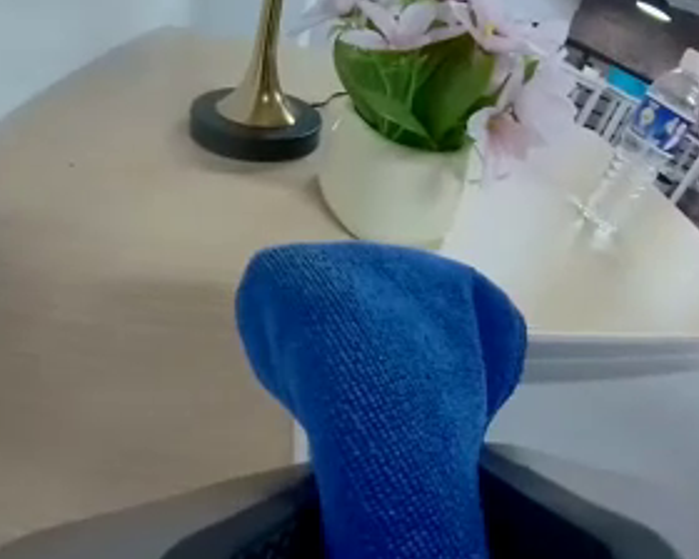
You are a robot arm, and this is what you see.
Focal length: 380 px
3D distance between point (398, 335) and point (687, 482) (m):
0.231
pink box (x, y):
not found
can see the cloth:
yep
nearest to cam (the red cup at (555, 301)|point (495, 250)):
can't see any red cup
distance point (418, 6) to point (285, 315) (m):
0.210
